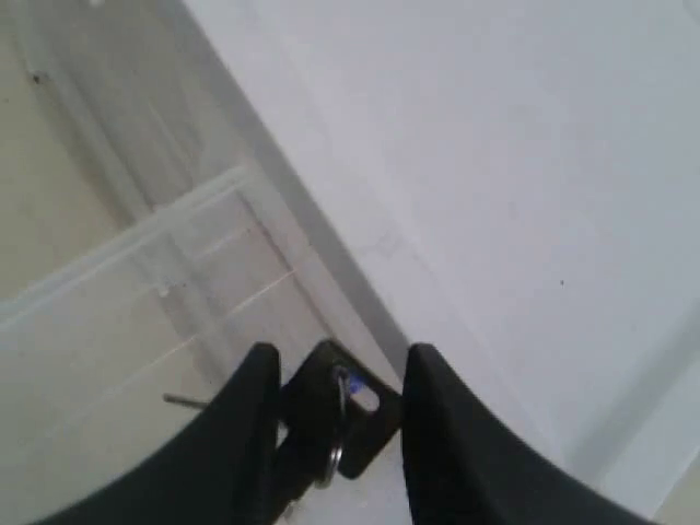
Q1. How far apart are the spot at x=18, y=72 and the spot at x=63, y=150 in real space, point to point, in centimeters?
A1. 6.5 cm

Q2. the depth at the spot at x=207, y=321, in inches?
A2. 13.7 in

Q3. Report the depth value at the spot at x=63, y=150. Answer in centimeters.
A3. 35.9 cm

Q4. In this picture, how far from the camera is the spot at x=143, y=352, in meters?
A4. 0.331 m

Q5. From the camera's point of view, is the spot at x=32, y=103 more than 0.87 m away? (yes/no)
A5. no

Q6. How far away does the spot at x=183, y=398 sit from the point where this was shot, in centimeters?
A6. 32.6 cm

